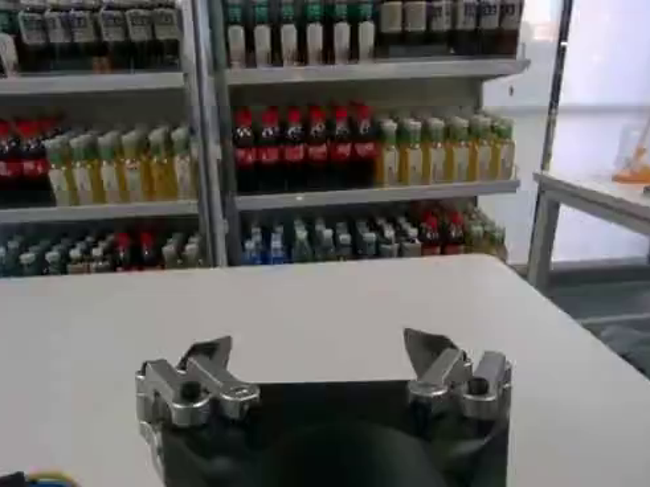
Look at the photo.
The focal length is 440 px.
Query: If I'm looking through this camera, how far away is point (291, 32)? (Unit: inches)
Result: 48.9 in or so.
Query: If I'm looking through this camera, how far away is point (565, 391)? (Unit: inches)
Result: 14.8 in or so.
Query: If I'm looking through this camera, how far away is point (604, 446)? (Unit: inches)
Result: 12.5 in or so.
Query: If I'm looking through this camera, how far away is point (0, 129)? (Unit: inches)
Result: 49.7 in or so.
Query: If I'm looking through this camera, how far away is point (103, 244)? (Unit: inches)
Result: 54.7 in or so.
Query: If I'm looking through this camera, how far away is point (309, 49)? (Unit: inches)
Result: 49.7 in or so.
